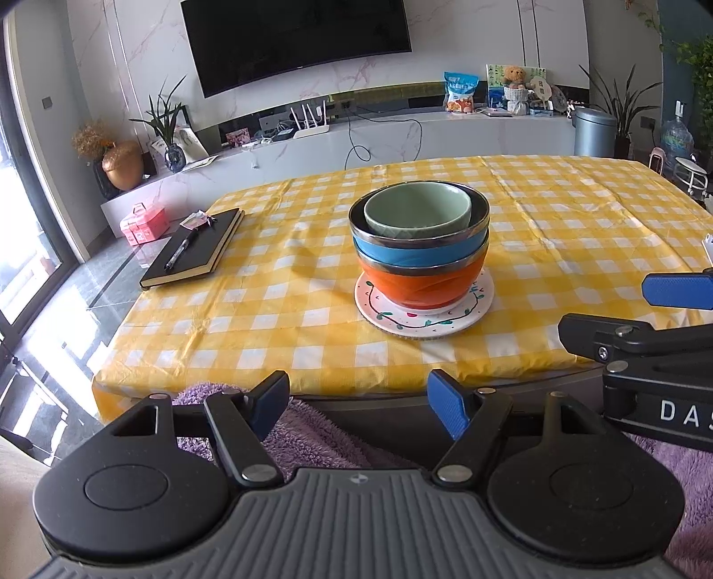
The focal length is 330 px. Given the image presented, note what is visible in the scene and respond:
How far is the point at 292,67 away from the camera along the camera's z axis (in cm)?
149.0

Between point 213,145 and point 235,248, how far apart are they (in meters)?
1.812

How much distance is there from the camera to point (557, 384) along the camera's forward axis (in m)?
0.270

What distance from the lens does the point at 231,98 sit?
1.671 m

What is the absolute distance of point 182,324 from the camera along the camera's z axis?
0.403m

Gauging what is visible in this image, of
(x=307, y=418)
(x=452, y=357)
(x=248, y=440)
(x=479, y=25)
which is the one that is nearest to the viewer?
(x=248, y=440)

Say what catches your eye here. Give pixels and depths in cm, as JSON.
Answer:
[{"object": "black notebook", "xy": [193, 254], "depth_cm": 50.2}, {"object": "purple rug", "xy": [308, 427], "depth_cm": 24.9}, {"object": "orange bowl", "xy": [421, 285], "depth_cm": 27.5}, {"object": "green bowl", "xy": [416, 209], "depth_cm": 32.2}, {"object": "white plate", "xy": [424, 322], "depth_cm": 31.5}, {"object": "blue bowl", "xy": [419, 254], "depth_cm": 25.5}]

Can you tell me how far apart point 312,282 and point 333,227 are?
15.1 centimetres

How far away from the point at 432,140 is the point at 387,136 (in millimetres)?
240

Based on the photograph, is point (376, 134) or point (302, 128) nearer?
point (376, 134)

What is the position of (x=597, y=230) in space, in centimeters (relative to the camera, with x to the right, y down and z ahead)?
(37.1, -10.4, 40.9)

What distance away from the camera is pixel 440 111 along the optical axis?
1.661 m

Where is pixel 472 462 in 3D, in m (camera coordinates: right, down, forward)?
(0.025, 0.036, 0.062)

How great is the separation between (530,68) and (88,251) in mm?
3276

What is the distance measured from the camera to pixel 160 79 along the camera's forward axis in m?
1.526

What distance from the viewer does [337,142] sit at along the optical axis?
1626mm

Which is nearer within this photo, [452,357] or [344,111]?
[452,357]

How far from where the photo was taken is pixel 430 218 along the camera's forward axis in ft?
1.049
